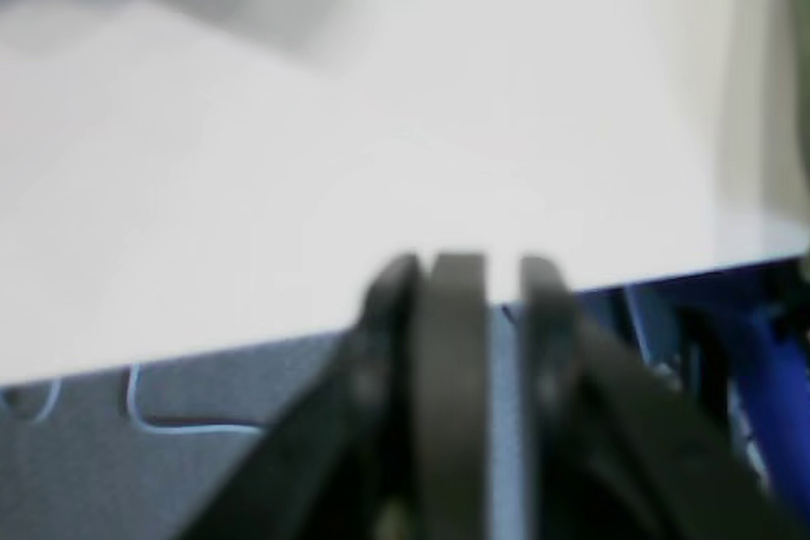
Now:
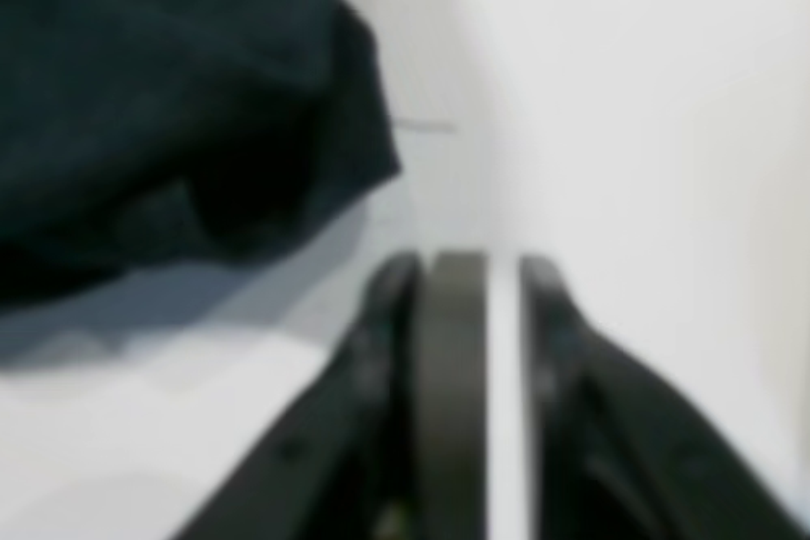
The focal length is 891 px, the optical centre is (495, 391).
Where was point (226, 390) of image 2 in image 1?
[91, 61]
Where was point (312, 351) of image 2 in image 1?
[185, 20]
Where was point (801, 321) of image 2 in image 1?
[718, 32]
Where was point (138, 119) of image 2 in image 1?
out of view
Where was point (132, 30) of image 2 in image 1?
out of view
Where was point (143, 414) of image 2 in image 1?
out of view
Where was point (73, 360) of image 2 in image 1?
out of view
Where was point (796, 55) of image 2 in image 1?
out of view
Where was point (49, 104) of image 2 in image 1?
out of view
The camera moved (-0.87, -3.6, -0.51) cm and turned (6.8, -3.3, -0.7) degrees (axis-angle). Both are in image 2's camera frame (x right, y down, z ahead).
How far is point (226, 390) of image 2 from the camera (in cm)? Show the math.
In image 1: (91, 61)
Lens distortion: small
Without the rotation = (91, 61) rotated by (-6.8, 3.3, 0.7) degrees = (167, 179)
Parallax in y = 179 − 390 = -211 px
Pixels from centre = 179 − 391 = -212 px
Depth = (focal length × move down − pixels from centre × move ahead) / parallax = (891 × (-3.6) − (-212) × (-0.51)) / (-211) = (-3207.6 − 108.12) / (-211) = -3315.72 / (-211) = 15.7 cm
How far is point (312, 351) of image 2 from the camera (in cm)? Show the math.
In image 1: (185, 20)
Lens distortion: small
Without the rotation = (185, 20) rotated by (-6.8, 3.3, 0.7) degrees = (256, 141)
Parallax in y = 141 − 351 = -210 px
Pixels from centre = 141 − 391 = -250 px
Depth = (focal length × move down − pixels from centre × move ahead) / parallax = (891 × (-3.6) − (-250) × (-0.51)) / (-210) = (-3207.6 − 127.5) / (-210) = -3335.1 / (-210) = 15.9 cm
